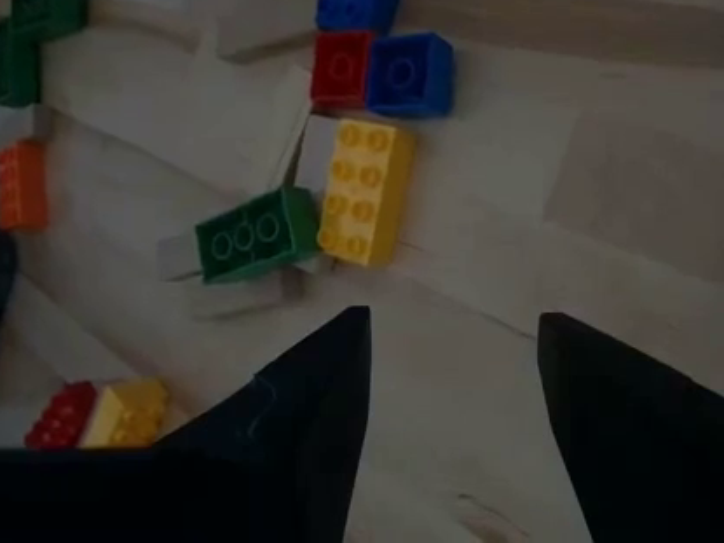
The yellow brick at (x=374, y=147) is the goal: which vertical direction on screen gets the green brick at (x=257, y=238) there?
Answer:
up
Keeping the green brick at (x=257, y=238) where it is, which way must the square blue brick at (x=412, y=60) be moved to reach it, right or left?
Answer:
left
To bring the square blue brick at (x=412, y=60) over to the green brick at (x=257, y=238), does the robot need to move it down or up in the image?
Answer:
down
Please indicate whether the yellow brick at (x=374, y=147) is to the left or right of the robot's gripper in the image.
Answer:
left
